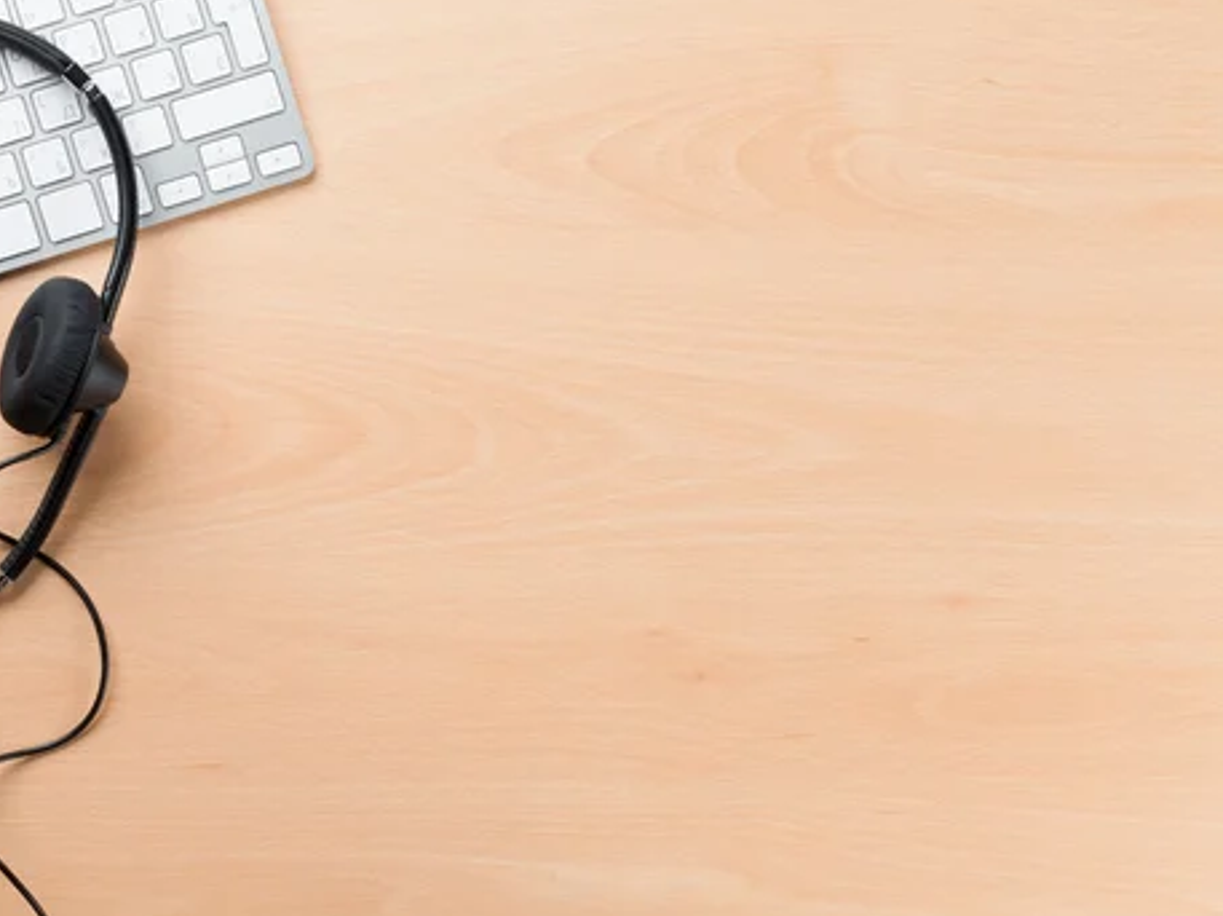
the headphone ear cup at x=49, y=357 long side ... 2.2 in
